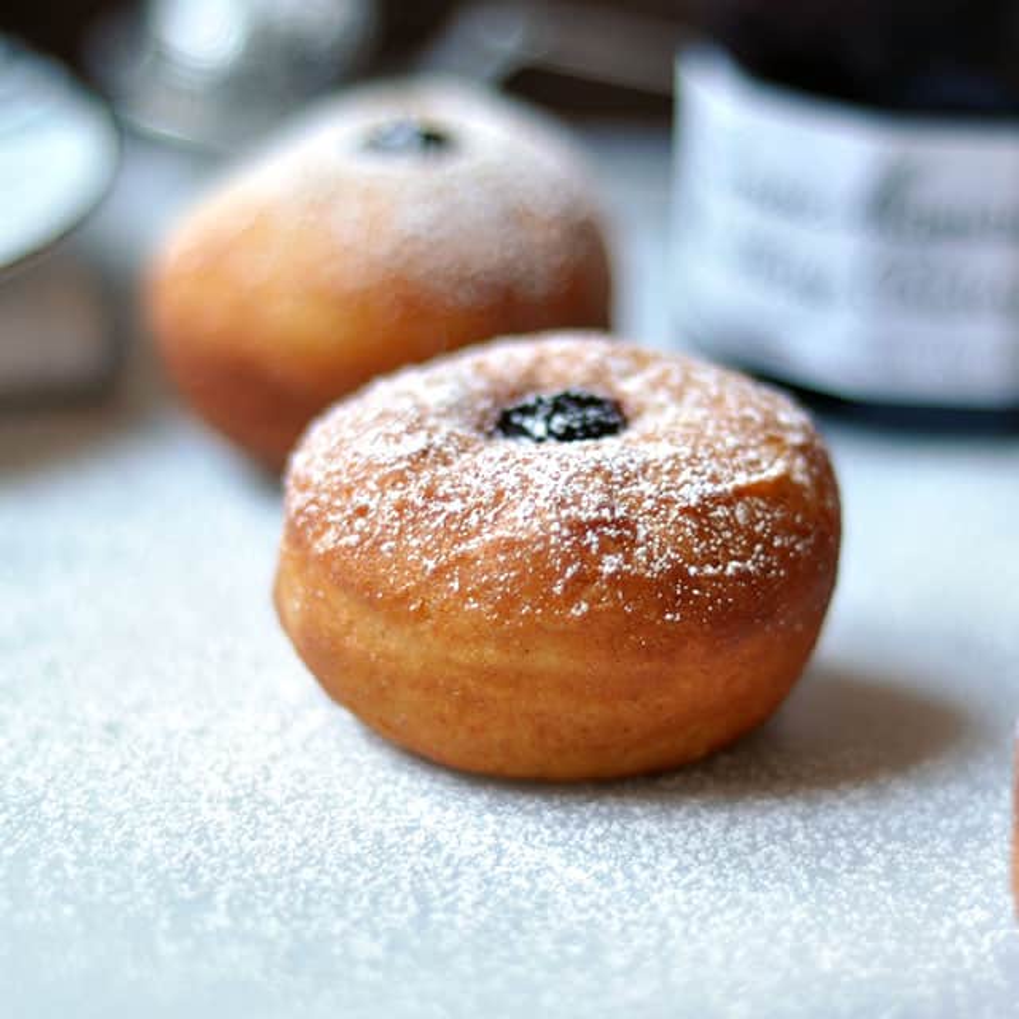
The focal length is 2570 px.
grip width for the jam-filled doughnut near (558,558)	7.9cm
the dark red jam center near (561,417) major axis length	1.9cm
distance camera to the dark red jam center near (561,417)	38.0cm
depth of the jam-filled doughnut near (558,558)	35.6cm
